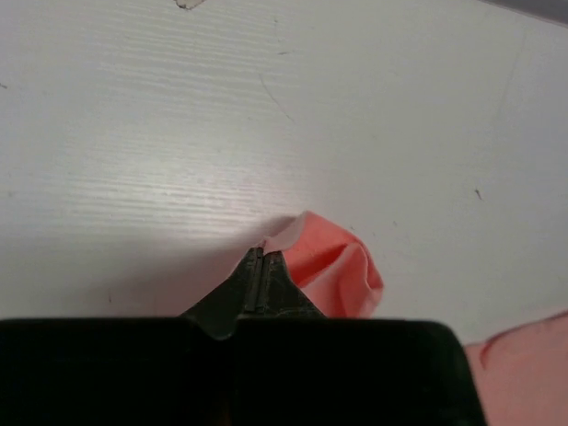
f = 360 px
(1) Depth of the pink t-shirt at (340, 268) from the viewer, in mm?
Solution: 236
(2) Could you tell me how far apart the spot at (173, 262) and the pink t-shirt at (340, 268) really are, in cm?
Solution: 10.5
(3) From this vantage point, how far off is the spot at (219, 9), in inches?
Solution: 9.0
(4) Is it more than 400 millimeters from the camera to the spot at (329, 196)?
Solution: no
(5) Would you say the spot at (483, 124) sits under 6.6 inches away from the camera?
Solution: no
